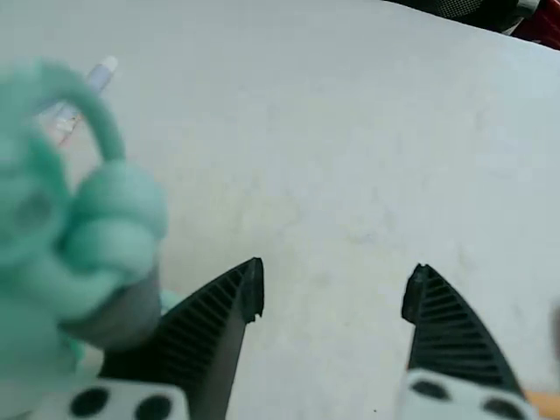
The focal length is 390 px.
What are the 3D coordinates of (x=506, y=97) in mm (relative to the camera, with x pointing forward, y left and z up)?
(343, -188, 98)

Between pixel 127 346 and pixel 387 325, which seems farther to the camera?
pixel 387 325

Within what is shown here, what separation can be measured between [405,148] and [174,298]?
7.80 inches

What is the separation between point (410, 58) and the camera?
0.36 metres

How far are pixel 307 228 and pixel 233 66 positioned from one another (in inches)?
6.40

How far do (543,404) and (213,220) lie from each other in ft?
0.70

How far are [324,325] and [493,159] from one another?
0.19 meters

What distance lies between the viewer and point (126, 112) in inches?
11.55

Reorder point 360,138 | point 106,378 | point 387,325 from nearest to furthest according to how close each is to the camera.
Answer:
point 106,378 < point 387,325 < point 360,138

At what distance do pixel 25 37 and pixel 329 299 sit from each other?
0.33 meters

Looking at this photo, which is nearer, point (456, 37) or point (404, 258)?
point (404, 258)

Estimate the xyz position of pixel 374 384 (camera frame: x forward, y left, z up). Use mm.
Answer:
(212, -46, -93)

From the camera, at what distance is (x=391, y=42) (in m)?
0.37

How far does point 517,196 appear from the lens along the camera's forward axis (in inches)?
11.36

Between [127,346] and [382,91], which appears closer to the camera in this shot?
[127,346]

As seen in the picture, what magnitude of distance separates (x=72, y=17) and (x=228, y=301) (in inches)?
13.75

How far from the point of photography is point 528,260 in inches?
10.30

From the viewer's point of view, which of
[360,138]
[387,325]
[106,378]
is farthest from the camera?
[360,138]

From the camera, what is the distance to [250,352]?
21.4cm

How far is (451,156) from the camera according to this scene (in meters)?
0.30

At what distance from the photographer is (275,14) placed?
1.224 ft

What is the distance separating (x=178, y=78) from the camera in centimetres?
31.7

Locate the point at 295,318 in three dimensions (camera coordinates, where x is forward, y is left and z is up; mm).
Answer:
(226, -4, -62)
